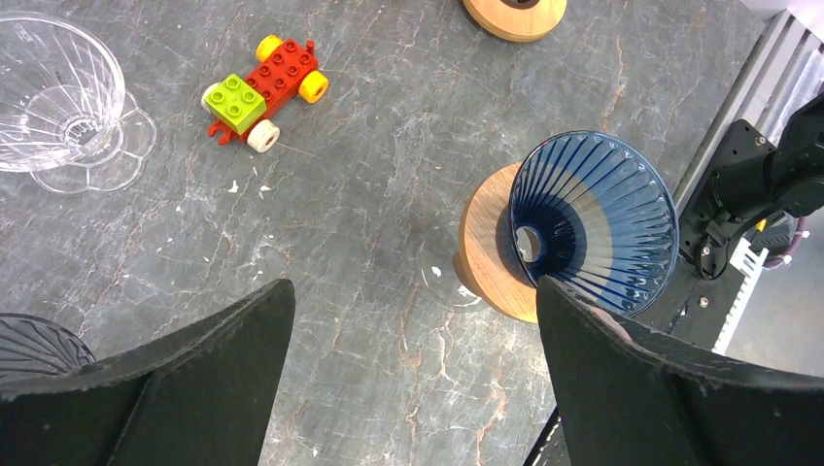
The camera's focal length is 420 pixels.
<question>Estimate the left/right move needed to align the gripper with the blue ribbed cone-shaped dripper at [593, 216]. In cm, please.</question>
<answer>Something like 10.7 centimeters to the right.</answer>
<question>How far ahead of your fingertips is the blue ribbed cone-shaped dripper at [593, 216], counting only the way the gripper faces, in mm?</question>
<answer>86 millimeters ahead.</answer>
